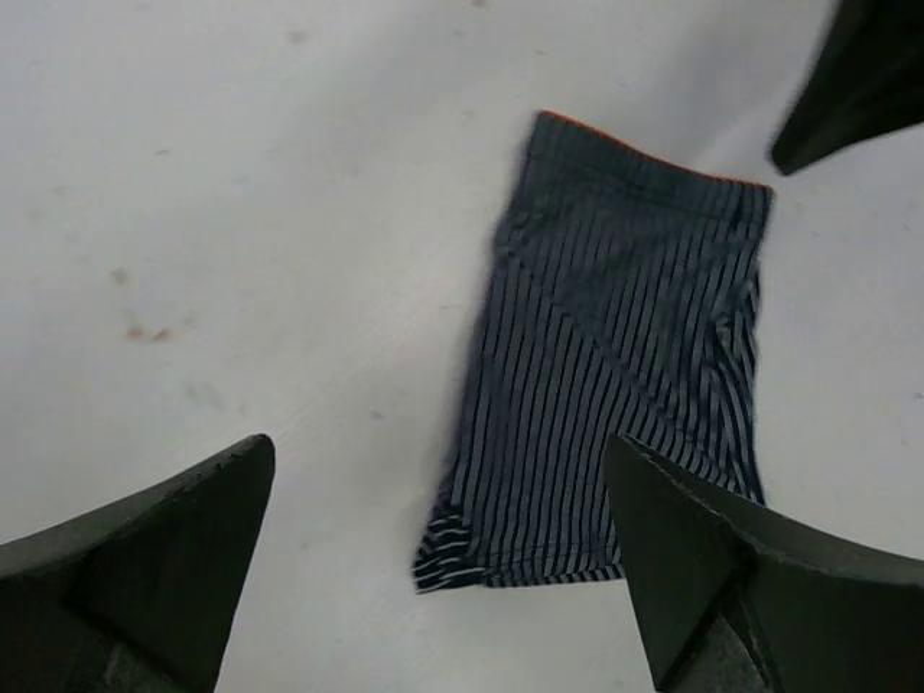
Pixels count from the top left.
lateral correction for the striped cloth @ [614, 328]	right
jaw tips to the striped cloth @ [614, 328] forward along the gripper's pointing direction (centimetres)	14.0
